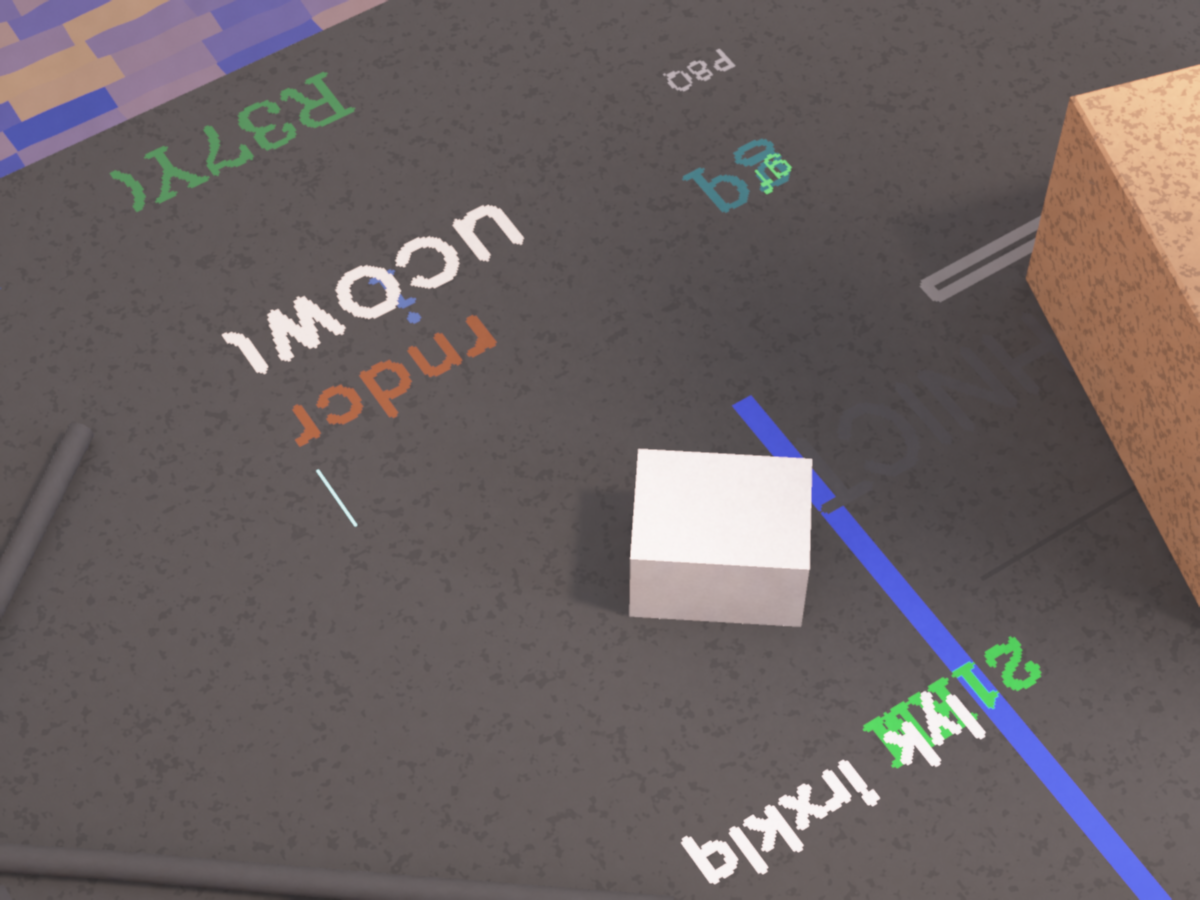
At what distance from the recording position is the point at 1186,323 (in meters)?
0.50

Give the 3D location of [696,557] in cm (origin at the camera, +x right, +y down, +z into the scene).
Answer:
(2.1, 2.3, 50.9)

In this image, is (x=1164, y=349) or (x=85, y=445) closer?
(x=1164, y=349)

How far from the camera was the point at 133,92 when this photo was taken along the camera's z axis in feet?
4.67

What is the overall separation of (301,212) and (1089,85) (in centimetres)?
20.8

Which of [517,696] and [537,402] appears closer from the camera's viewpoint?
[517,696]

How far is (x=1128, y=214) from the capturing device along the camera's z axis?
51.3cm

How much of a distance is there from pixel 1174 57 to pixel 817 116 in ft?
0.32

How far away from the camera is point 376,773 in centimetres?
50.9

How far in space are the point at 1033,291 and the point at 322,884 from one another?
0.745ft

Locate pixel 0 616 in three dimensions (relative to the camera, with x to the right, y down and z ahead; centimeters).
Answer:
(-13.4, 3.7, 52.6)

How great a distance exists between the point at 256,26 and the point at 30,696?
989mm

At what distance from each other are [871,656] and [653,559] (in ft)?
0.18

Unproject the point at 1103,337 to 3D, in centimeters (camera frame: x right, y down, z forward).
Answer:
(11.6, -2.6, 54.4)

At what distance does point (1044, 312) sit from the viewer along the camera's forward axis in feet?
1.89

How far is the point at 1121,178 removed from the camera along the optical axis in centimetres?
51.3

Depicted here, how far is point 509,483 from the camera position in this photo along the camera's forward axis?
55.0 centimetres

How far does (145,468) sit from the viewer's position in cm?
55.2

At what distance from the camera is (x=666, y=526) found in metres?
0.51

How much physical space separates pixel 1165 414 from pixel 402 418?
176 mm
